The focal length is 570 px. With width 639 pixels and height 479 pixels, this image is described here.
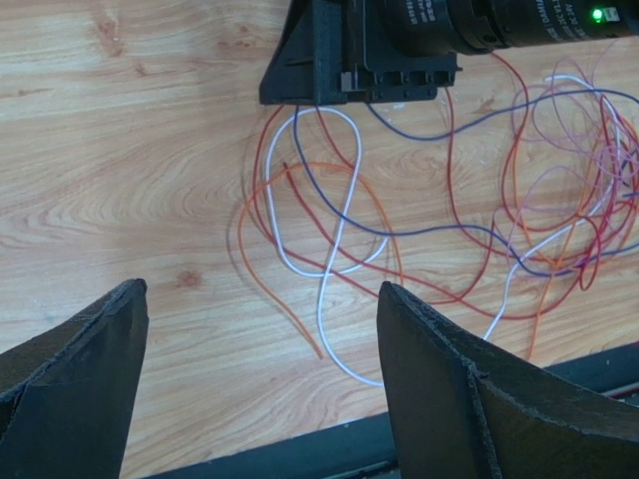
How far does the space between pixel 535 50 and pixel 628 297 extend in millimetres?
211

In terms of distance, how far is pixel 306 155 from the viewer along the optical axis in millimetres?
400

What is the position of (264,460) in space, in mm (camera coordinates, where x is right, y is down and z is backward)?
(-37, 145, -376)

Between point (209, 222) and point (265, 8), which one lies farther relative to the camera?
point (265, 8)

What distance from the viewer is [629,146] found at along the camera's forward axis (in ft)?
1.620

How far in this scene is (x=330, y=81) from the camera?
28.5cm

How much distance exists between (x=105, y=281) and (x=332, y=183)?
168mm

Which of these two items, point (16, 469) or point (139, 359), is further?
point (139, 359)

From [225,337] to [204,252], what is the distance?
0.057 metres

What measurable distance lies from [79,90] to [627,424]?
363 mm

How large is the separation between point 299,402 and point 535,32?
26.4 centimetres

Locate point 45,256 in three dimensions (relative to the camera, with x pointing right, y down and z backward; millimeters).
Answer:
(-170, 10, -338)

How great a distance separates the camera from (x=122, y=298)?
0.402 ft

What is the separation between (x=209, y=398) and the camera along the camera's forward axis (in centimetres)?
36.5

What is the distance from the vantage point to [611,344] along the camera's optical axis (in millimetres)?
471

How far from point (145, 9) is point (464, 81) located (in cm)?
24.3

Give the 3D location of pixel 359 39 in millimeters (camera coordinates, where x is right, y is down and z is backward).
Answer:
(18, -94, -268)

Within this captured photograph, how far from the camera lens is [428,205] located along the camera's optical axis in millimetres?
428

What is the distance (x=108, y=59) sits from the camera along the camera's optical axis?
0.360 meters

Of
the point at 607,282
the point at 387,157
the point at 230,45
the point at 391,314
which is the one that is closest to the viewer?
the point at 391,314

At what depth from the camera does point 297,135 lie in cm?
39.8

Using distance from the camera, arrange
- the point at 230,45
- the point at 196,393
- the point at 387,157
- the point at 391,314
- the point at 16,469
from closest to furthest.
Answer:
the point at 16,469 < the point at 391,314 < the point at 196,393 < the point at 230,45 < the point at 387,157

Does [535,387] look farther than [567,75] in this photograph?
No
